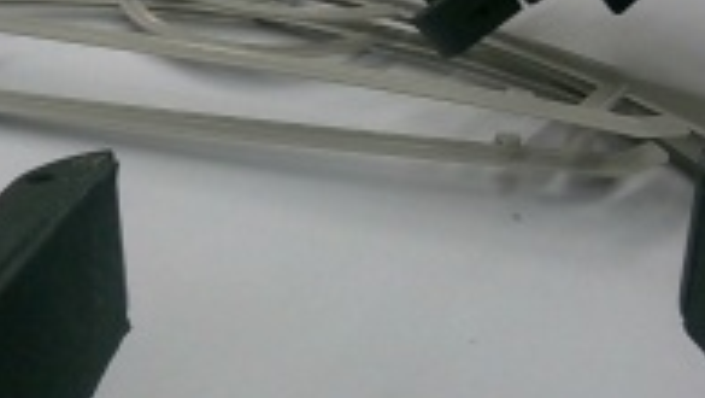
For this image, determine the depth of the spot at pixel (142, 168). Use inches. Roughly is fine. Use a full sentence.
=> The spot at pixel (142, 168) sits 11 in from the camera.
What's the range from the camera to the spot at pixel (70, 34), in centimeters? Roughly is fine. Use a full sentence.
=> Seen from the camera, the spot at pixel (70, 34) lies at a depth of 32 cm.
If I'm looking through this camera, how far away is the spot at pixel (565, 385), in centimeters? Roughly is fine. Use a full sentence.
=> The spot at pixel (565, 385) sits 24 cm from the camera.
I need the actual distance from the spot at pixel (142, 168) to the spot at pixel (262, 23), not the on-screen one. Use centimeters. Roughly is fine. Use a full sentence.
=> Measured point to point, the spot at pixel (142, 168) and the spot at pixel (262, 23) are 11 cm apart.
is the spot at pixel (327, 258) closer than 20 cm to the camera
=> no
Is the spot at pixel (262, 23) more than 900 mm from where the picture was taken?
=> no
